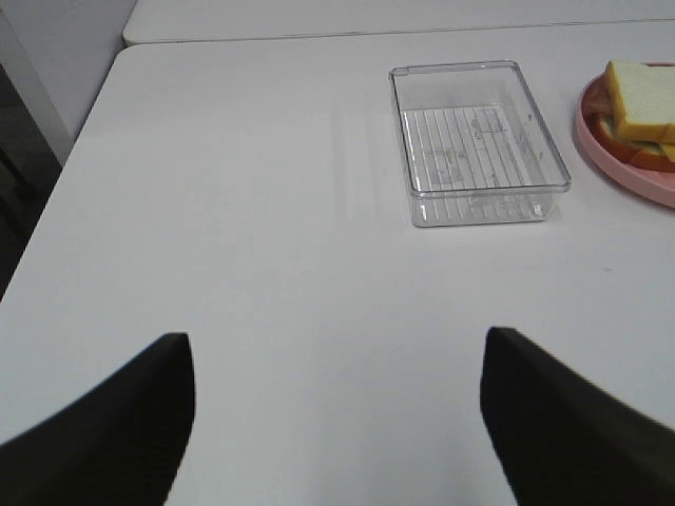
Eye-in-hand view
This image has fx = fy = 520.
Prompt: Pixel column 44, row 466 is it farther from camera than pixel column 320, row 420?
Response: no

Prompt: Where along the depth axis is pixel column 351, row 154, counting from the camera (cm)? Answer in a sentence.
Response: The picture puts pixel column 351, row 154 at a depth of 53.7 cm.

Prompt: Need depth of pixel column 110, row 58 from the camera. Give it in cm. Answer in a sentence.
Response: In camera coordinates, pixel column 110, row 58 has a depth of 67.1 cm.

